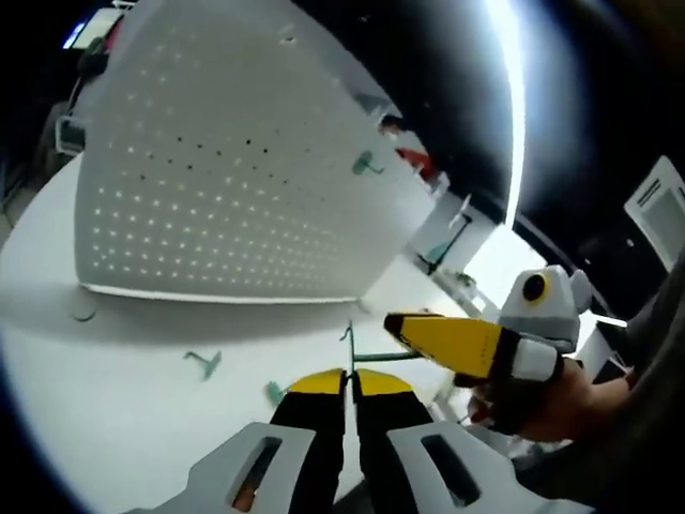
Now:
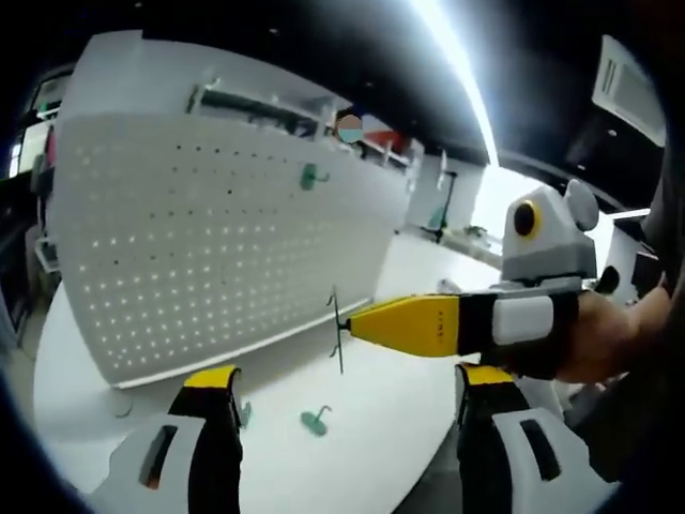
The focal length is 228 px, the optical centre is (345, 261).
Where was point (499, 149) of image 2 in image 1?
[519, 214]
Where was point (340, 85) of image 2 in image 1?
[401, 94]
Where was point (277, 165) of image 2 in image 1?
[343, 140]
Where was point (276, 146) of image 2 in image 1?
[351, 122]
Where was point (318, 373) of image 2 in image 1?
[293, 347]
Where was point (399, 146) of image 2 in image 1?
[428, 172]
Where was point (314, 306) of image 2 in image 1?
[309, 284]
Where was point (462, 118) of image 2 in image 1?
[497, 172]
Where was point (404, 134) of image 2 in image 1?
[436, 163]
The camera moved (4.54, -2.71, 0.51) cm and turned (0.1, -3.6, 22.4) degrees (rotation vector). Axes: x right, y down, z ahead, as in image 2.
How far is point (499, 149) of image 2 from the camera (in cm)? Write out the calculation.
Same point in image 1: (519, 214)
Lens distortion: too large to triangulate
Estimated depth ~ 355.0 cm
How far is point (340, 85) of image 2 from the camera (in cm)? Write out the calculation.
Same point in image 1: (401, 94)
Lens distortion: too large to triangulate
Estimated depth ~ 276.8 cm
